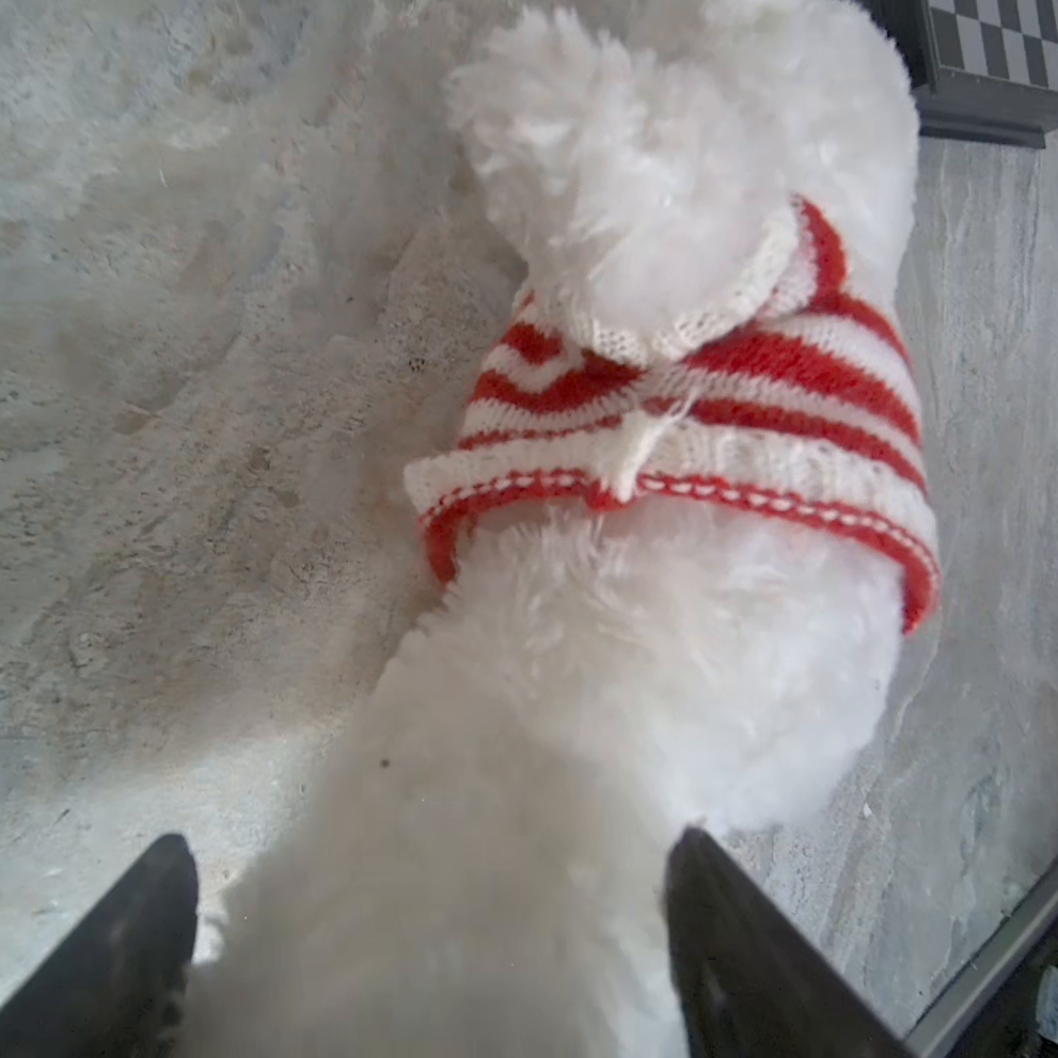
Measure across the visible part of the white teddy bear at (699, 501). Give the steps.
Physical size ~ 9.1 cm
Opposite edges: (462, 433), (936, 570)
Size in the image = sqrt((936 - 462)**2 + (570 - 433)**2) = 493 px
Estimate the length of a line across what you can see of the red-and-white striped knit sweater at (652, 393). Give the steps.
Physical size ~ 8.6 cm
Opposite edges: (479, 375), (918, 422)
Size in the image = sqrt((918 - 479)**2 + (422 - 375)**2) = 442 px
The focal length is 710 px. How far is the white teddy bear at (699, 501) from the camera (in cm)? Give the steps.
Distance = focal length * physical size / size in the image = 710 * 9.1 / 493 = 13.1 cm
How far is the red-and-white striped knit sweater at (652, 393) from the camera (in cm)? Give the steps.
Distance = focal length * physical size / size in the image = 710 * 8.6 / 442 = 13.8 cm
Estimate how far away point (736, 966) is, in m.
0.071
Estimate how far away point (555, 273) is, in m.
0.133
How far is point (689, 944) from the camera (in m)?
0.084
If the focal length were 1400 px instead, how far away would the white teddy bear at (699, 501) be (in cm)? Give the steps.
Distance = focal length * physical size / size in the image = 1400 * 9.1 / 493 = 25.8 cm
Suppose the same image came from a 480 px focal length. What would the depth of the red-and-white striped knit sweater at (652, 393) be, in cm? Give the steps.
Distance = focal length * physical size / size in the image = 480 * 8.6 / 442 = 9.3 cm
